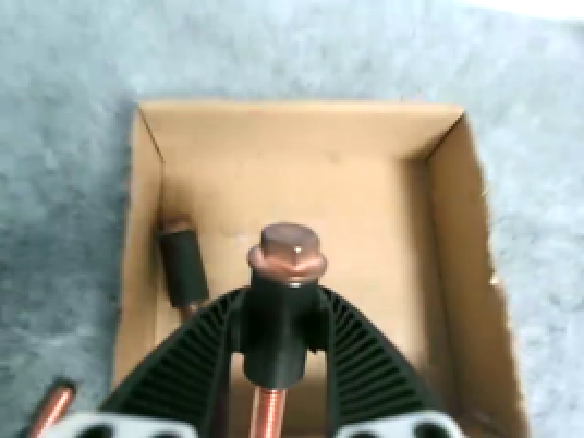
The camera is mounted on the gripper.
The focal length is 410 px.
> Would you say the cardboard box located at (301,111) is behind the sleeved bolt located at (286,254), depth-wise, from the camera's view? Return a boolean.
true
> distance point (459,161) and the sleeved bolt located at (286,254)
about 5.2 inches
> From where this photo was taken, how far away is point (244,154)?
about 8.9 inches
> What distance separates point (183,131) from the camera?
about 7.8 inches
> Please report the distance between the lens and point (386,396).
about 3.3 inches
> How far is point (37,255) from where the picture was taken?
about 8.0 inches
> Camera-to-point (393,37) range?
about 10.8 inches
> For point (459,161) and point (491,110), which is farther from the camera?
point (491,110)
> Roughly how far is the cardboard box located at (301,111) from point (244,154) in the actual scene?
about 2.0 inches
